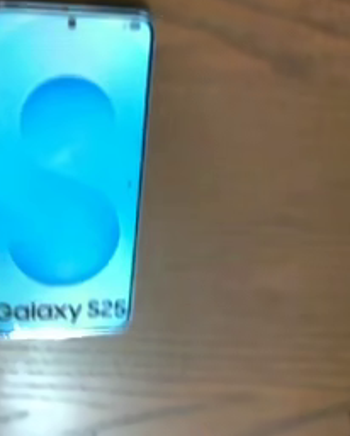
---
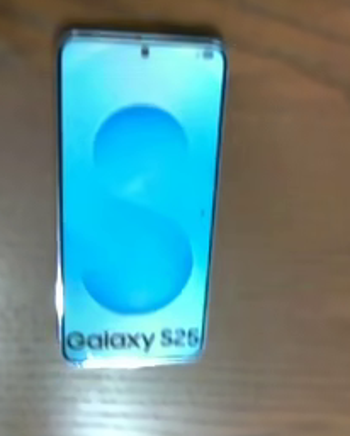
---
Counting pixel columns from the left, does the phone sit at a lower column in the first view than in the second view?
Yes
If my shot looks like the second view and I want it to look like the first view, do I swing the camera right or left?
Right
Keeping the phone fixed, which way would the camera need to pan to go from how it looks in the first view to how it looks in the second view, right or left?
Left
